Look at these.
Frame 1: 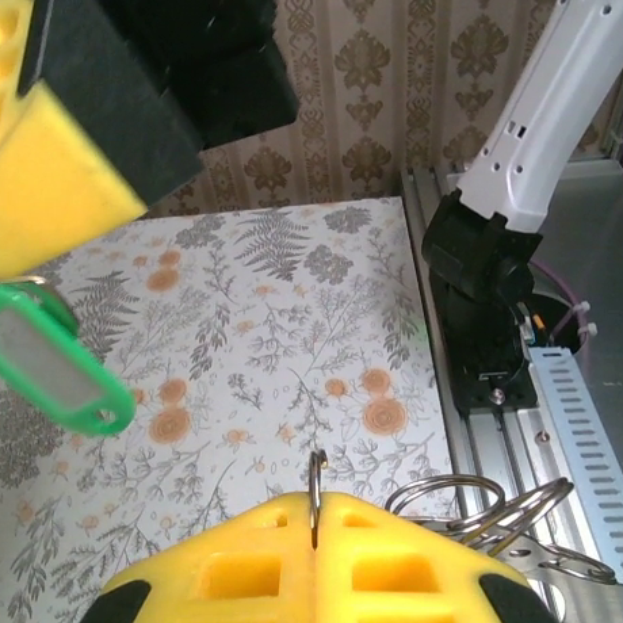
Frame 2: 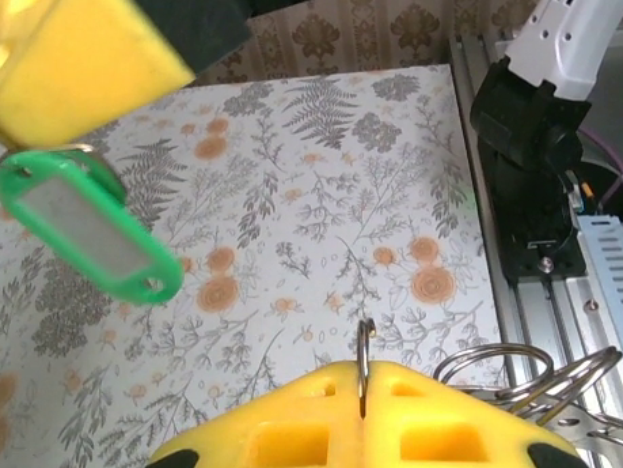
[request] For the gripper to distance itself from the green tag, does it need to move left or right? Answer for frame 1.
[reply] right
